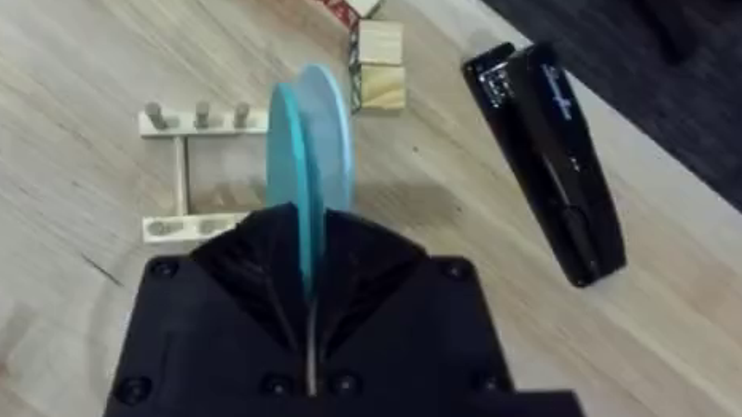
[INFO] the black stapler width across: 0.06 metres.
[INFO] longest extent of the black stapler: 0.18 metres.
